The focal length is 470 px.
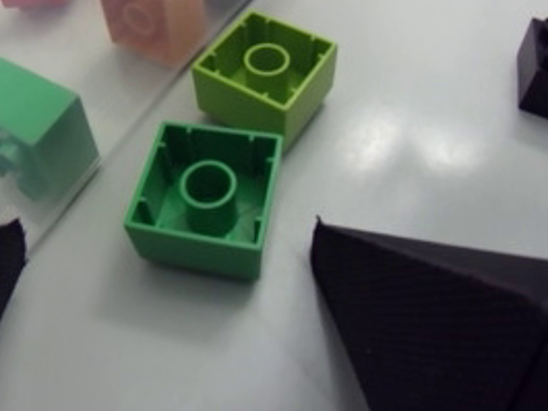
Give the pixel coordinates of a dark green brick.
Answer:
(203,199)

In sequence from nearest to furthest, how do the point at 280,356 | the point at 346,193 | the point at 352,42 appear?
the point at 280,356 < the point at 346,193 < the point at 352,42

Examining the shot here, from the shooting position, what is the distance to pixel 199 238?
10.0 cm

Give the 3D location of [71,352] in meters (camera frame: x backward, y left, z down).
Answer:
(-0.108, 0.049, 0.039)

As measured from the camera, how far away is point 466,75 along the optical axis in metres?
0.16

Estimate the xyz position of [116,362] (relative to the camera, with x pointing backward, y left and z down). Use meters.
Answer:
(-0.107, 0.036, 0.040)

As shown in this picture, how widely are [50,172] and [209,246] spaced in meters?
0.05

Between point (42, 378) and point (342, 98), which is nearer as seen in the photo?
point (42, 378)

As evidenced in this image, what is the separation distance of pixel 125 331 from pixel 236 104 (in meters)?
0.07

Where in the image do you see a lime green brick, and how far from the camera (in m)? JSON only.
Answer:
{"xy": [263, 73], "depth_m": 0.127}

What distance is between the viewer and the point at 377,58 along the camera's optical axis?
16.0 centimetres

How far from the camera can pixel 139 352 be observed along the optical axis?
109 mm

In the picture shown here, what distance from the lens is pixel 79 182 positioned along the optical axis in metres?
0.13

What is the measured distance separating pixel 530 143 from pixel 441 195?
0.04 m

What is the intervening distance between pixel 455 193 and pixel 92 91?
0.11 meters

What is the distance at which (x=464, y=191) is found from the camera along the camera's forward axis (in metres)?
0.13

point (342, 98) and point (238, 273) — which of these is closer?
point (238, 273)

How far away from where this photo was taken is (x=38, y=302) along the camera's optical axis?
0.371 ft

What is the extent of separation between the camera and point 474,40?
0.550ft
